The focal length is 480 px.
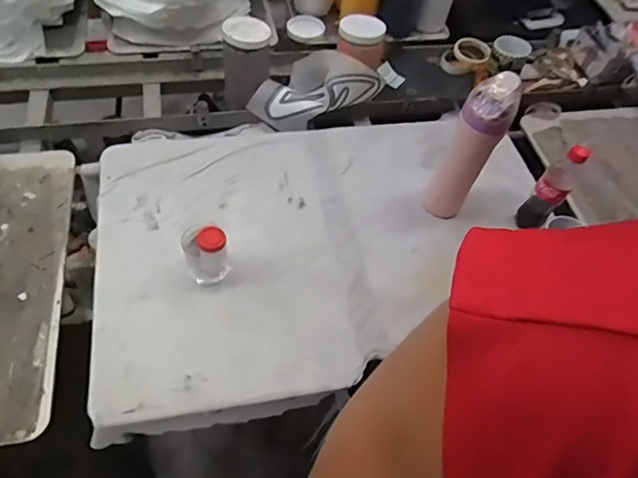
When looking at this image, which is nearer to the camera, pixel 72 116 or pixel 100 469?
pixel 100 469

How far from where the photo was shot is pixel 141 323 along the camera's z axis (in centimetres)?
74.2

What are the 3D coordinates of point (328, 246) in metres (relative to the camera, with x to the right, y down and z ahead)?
(0.016, 0.014, 0.873)

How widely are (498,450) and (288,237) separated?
720 millimetres

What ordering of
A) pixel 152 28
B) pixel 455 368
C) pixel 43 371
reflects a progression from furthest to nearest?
1. pixel 152 28
2. pixel 43 371
3. pixel 455 368

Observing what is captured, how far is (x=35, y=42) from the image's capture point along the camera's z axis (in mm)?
1085

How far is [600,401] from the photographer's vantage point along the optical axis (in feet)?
0.476

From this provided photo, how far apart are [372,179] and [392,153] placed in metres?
0.085

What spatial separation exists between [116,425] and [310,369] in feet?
0.951

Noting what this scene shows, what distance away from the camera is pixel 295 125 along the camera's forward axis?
3.383ft

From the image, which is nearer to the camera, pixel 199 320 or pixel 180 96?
pixel 199 320

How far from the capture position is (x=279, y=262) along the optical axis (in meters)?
0.851

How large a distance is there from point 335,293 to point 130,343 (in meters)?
0.338

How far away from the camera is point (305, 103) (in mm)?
1021

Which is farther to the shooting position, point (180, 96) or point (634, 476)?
point (180, 96)

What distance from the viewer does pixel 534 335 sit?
15.7cm

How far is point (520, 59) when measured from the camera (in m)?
1.125

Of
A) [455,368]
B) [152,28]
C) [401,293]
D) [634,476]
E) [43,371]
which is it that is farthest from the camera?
[152,28]

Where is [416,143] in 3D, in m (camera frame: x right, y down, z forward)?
(0.206, -0.202, 1.053)

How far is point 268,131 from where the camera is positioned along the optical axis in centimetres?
104.6

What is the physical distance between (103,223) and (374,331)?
1.672ft

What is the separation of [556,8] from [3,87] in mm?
1424

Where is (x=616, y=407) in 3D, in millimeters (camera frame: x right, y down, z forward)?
(87, 50, 143)
